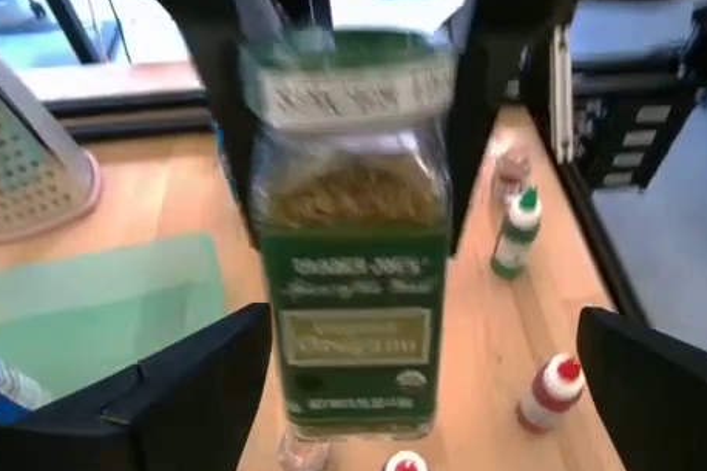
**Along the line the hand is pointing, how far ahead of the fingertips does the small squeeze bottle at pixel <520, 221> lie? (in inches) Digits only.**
13.0

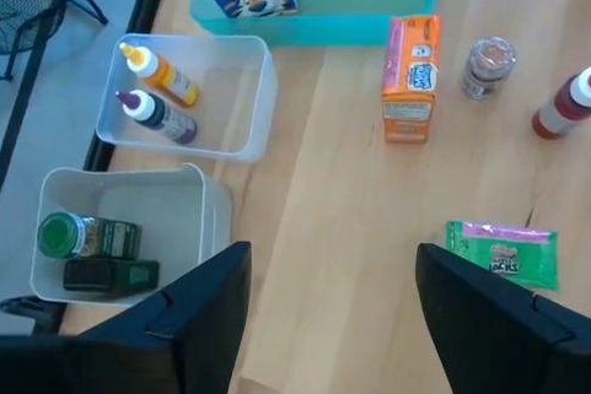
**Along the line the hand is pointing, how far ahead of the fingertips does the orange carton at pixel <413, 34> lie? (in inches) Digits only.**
9.0

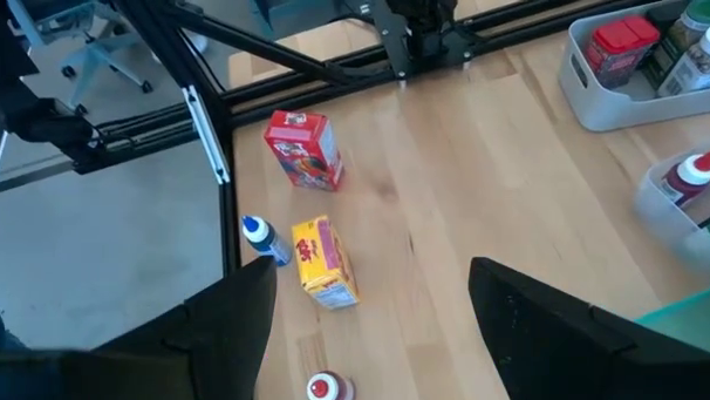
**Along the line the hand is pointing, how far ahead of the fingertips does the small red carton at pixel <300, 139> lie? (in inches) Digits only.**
14.3

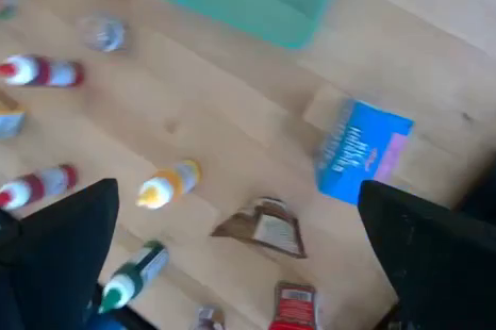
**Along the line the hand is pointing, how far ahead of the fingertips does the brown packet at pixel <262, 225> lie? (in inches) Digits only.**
7.1

